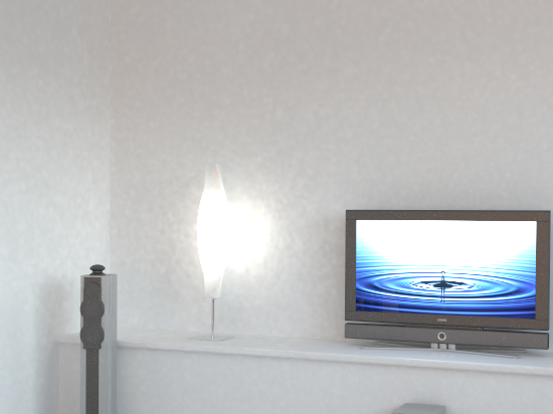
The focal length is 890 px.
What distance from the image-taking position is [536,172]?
5.71 metres

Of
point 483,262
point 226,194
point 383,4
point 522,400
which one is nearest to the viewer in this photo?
point 522,400

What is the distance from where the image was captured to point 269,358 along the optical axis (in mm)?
5842

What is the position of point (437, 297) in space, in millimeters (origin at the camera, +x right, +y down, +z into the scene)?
(1050, 592, 5729)

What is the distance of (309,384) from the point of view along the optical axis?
18.8 ft

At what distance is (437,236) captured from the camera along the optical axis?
226 inches

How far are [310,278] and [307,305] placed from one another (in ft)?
0.65

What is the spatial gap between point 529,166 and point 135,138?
3039mm

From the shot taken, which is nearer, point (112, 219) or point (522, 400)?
point (522, 400)

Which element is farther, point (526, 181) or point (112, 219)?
point (112, 219)

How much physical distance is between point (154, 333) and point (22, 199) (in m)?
1.36

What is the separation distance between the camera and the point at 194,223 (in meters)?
6.79

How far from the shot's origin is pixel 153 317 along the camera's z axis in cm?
693

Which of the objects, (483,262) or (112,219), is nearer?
(483,262)

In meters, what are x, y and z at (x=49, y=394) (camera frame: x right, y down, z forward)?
(-1.61, 1.34, 6.46)

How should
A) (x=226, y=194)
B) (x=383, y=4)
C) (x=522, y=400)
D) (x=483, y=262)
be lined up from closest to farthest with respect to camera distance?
(x=522, y=400), (x=483, y=262), (x=383, y=4), (x=226, y=194)

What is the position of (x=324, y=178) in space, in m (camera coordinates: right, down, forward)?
(0.34, -0.20, 6.35)

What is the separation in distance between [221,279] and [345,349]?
107cm

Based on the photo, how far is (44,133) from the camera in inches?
253

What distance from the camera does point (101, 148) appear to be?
23.0ft

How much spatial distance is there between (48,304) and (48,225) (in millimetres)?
564

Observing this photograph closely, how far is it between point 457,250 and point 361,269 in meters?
0.68

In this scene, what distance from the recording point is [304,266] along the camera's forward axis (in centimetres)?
640
